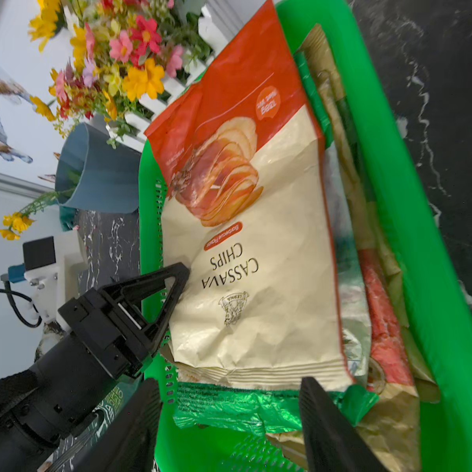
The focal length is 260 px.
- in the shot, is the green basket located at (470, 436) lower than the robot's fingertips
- Yes.
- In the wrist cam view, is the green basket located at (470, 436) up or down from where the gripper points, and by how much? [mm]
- You need 43 mm down.
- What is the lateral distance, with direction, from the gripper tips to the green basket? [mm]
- Just about 111 mm to the right.
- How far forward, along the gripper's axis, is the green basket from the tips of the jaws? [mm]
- Estimated 10 mm.
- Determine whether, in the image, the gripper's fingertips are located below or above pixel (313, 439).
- In the image, the gripper's fingertips are above pixel (313, 439).
